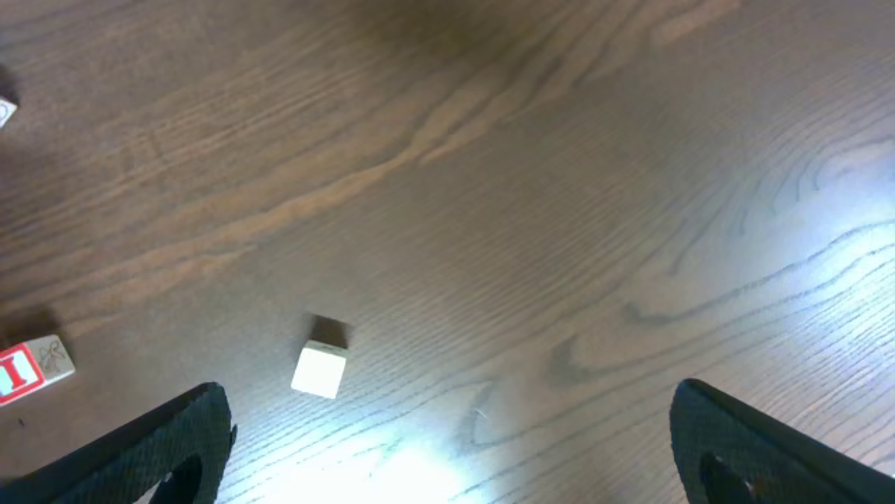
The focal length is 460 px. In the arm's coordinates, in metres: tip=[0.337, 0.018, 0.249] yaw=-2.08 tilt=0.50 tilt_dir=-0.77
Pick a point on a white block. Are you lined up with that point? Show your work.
White block: at (315, 380)
Spot straight below the gripper: (397, 313)
Gap right in the picture ≈ -0.058 m
Gap up in the picture ≈ -0.044 m
Picture right, in the arm's axes = (cos(yaw), sin(yaw)) = (cos(-2.08), sin(-2.08)) = (-0.487, -0.873)
Picture up, in the arm's axes = (-sin(yaw), cos(yaw)) = (0.873, -0.487)
Move = gap right * picture right + gap up * picture up = -0.058 * (-0.487, -0.873) + (-0.044) * (0.873, -0.487) = (-0.010, 0.072) m
Goal = tip + move = (0.337, 0.018) + (-0.010, 0.072) = (0.327, 0.090) m
Length of the move = sqrt((-0.010)^2 + 0.072^2) = 0.073 m
Lined up (within 0.02 m)? 0.073 >= 0.02, so no
